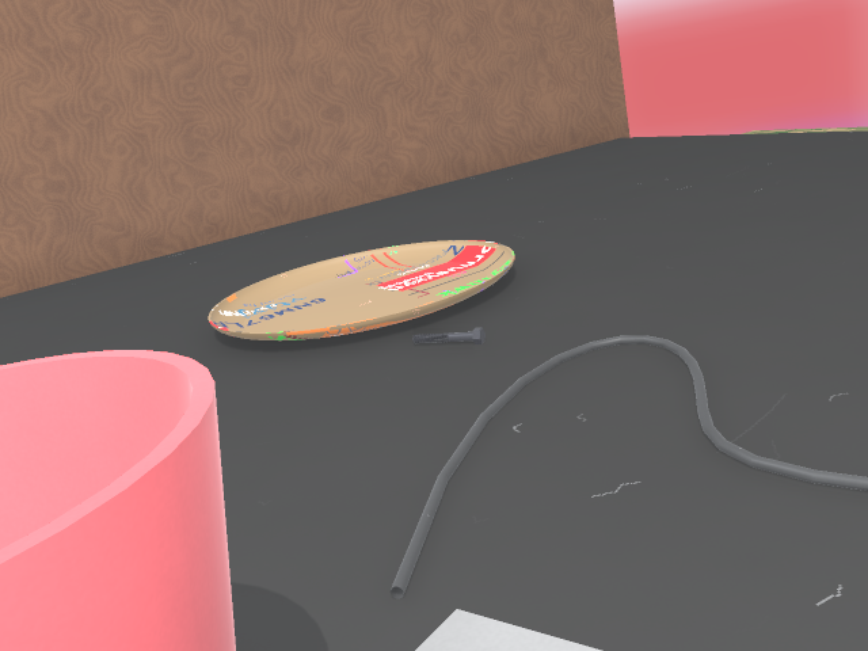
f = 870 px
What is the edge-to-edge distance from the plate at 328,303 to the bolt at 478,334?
1.7 centimeters

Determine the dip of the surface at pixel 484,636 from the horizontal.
0 deg

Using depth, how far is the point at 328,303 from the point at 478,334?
13.3 centimeters

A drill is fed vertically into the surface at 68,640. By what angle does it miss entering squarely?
80 deg

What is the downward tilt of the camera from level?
16 deg

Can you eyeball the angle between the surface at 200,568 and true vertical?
10 deg

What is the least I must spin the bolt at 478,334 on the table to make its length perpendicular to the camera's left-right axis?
64 deg

